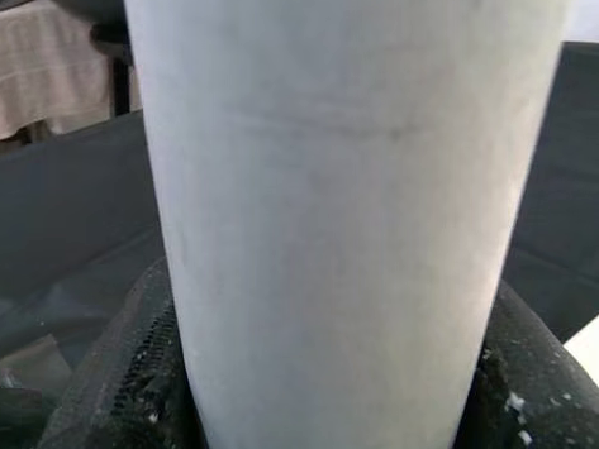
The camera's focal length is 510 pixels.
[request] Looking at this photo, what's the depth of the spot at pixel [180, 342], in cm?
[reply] The camera is 6.5 cm from the spot at pixel [180, 342].
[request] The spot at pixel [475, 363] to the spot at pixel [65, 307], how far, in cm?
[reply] Just about 21.2 cm.
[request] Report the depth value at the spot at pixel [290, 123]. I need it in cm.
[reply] 4.8 cm.
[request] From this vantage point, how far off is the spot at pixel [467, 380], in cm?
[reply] Roughly 6.3 cm from the viewpoint.
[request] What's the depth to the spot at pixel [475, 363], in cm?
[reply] About 6.4 cm.
